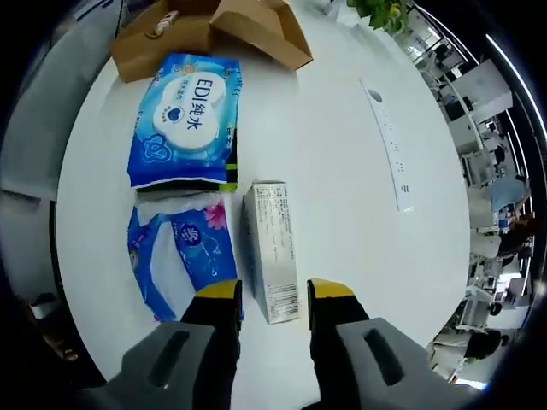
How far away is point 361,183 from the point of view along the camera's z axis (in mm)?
241

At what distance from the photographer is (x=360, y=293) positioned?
0.21 meters

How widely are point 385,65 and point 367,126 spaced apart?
37.6cm

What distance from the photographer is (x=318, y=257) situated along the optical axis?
8.11 inches

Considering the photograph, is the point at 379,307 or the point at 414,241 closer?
the point at 379,307

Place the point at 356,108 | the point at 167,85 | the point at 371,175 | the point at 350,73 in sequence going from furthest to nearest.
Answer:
the point at 350,73, the point at 356,108, the point at 371,175, the point at 167,85

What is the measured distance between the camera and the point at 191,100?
156mm

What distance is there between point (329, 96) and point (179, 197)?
0.27 meters

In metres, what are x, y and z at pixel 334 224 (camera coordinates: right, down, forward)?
(0.076, 0.028, 0.218)

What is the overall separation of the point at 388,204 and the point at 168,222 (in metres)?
0.30

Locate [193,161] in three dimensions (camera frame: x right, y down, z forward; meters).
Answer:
(-0.074, -0.037, 0.150)

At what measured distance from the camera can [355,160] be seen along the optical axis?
0.24 m

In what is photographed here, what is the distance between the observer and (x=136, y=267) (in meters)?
0.11

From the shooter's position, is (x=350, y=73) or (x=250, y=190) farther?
(x=350, y=73)

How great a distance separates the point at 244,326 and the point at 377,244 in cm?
21.4

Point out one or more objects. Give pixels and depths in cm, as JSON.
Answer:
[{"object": "blue wet-wipe pack", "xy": [183, 120], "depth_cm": 15.0}, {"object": "white carton", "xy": [273, 247], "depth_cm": 13.1}, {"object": "blue soft tissue pack", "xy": [183, 247], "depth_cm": 12.1}]

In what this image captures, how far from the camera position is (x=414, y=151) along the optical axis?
0.30 meters

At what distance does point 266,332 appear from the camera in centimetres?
17.5
